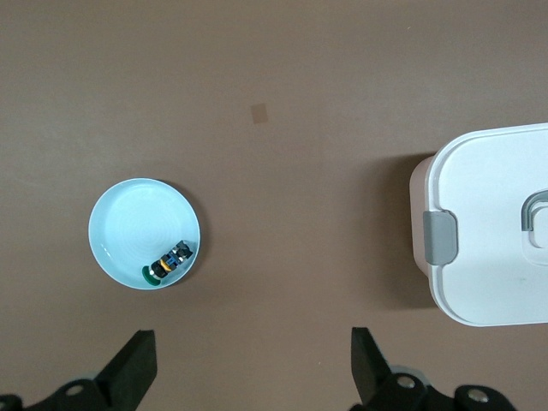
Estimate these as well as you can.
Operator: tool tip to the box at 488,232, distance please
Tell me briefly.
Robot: Looks like 34.2 cm.
